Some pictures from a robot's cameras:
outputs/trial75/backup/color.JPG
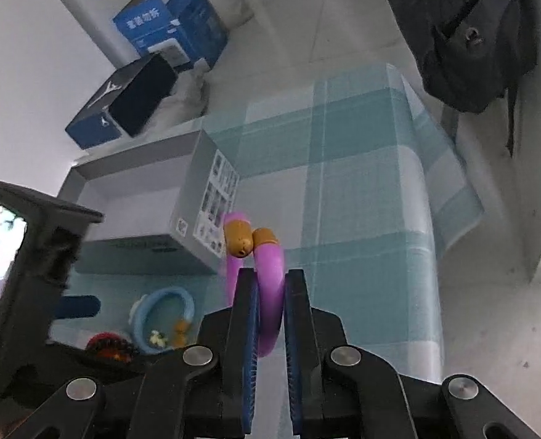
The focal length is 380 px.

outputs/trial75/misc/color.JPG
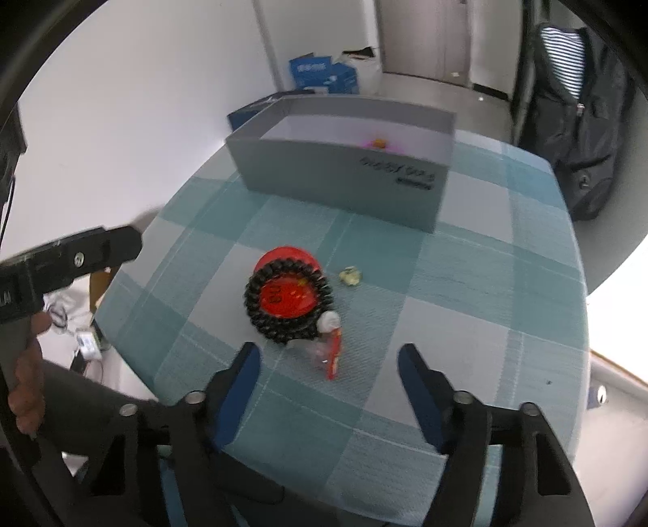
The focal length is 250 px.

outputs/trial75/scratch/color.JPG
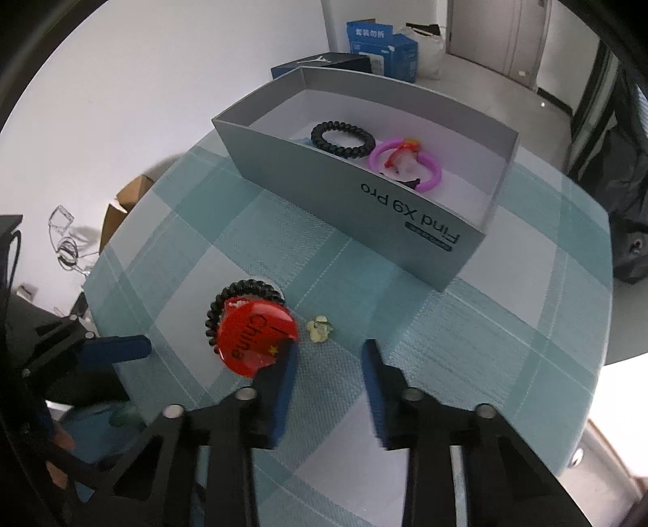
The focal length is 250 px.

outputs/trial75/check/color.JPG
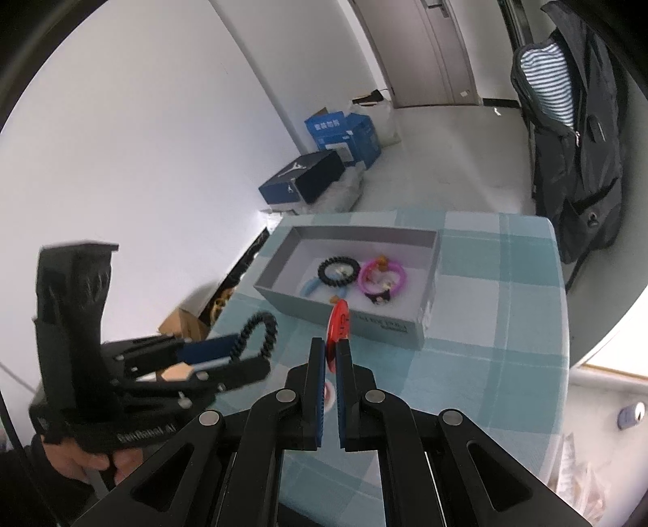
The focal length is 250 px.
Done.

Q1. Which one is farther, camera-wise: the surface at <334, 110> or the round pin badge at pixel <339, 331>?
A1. surface at <334, 110>

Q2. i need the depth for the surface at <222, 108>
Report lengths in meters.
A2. 0.846

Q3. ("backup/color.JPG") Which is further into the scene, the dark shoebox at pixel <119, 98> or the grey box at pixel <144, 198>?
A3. dark shoebox

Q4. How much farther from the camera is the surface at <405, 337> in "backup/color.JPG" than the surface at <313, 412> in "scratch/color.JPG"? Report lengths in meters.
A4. 0.082

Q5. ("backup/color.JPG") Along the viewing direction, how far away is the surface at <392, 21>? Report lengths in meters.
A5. 1.097

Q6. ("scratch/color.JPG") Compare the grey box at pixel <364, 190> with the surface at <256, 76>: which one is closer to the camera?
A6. grey box at pixel <364, 190>

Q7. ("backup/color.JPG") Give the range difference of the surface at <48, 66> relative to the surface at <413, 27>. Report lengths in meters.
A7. 0.668

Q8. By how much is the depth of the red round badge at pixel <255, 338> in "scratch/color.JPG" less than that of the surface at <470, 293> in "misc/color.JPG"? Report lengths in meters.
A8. 0.033

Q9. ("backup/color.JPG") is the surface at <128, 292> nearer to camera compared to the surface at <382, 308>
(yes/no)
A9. No

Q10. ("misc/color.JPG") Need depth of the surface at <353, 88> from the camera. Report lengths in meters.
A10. 1.097

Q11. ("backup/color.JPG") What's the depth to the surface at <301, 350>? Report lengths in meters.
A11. 0.084

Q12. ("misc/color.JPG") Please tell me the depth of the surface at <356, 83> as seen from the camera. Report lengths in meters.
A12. 1.095

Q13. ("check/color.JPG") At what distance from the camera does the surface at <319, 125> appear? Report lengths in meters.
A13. 1.196

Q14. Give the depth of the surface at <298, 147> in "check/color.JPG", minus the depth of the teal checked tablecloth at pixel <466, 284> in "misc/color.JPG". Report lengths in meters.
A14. 1.111

